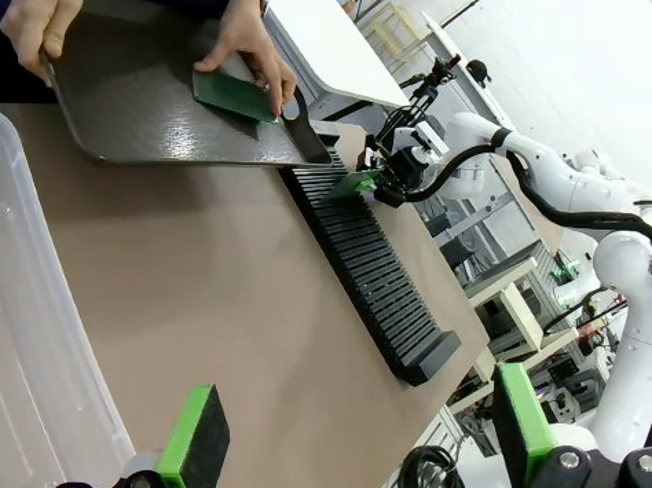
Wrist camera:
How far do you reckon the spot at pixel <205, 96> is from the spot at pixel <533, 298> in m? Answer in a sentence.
From the spot at pixel <205, 96> to the spot at pixel <533, 298> it is 2.121 meters.
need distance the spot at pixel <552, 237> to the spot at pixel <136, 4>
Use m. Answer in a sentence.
The segment joining the spot at pixel <552, 237> and the spot at pixel <136, 4> has a length of 2.360 meters.
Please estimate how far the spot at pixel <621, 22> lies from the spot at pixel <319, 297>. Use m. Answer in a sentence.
As the crow flies, the spot at pixel <621, 22> to the spot at pixel <319, 297> is 3.251 meters.
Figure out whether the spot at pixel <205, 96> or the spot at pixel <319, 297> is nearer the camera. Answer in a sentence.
Of the spot at pixel <319, 297> and the spot at pixel <205, 96>, the camera is closer to the spot at pixel <205, 96>.
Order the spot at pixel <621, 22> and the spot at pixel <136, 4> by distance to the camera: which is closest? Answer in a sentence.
In the comparison between the spot at pixel <621, 22> and the spot at pixel <136, 4>, the closer to the camera is the spot at pixel <136, 4>.
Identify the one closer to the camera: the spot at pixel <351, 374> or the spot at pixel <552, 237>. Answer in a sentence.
Depth-wise, of the spot at pixel <351, 374> and the spot at pixel <552, 237>, the nearer is the spot at pixel <351, 374>.
